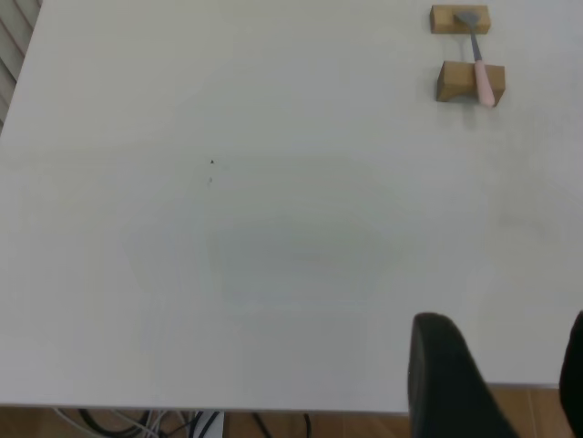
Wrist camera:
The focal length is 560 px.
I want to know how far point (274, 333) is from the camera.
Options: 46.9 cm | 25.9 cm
46.9 cm
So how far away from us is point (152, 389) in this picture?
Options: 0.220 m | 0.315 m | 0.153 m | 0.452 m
0.452 m
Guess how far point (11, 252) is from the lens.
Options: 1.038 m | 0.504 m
0.504 m
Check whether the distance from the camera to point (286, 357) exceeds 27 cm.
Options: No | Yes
Yes
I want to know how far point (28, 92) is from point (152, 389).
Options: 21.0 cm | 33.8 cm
33.8 cm
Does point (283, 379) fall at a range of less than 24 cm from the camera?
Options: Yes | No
No
